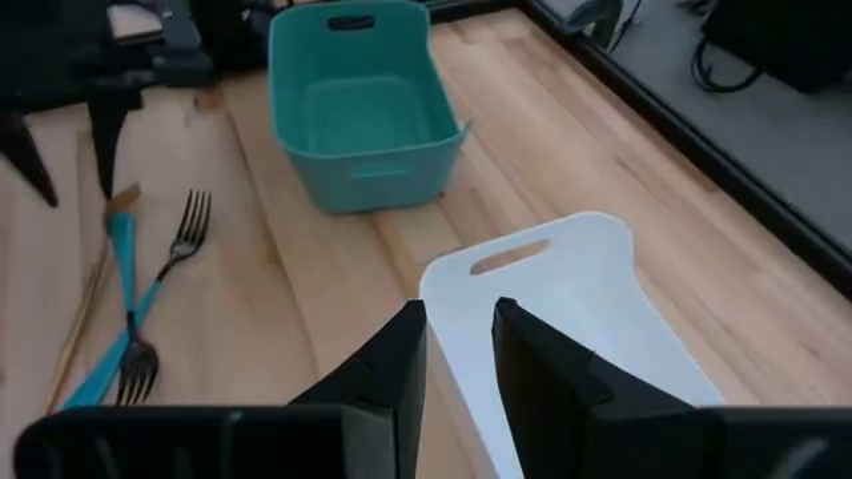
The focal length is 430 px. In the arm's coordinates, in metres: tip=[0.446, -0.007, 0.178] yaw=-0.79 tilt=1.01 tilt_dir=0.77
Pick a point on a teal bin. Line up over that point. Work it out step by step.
Teal bin: at (368, 132)
Spot straight below the gripper: (433, 460)
Gap right in the image ≈ -0.061 m
Gap up in the image ≈ 0.285 m
Image right, in the arm's axes = (cos(yaw), sin(yaw)) = (cos(-0.79), sin(-0.79)) = (0.704, -0.710)
Image up, in the arm's axes = (-sin(yaw), cos(yaw)) = (0.710, 0.704)
Move = gap right * image right + gap up * image up = -0.061 * (0.704, -0.710) + 0.285 * (0.710, 0.704) = (0.159, 0.244) m
Target = tip + move = (0.446, -0.007) + (0.159, 0.244) = (0.605, 0.237) m
Length of the move = sqrt(0.159^2 + 0.244^2) = 0.291 m
Lined up before moving (within 0.02 m)? 0.291 >= 0.02, so no
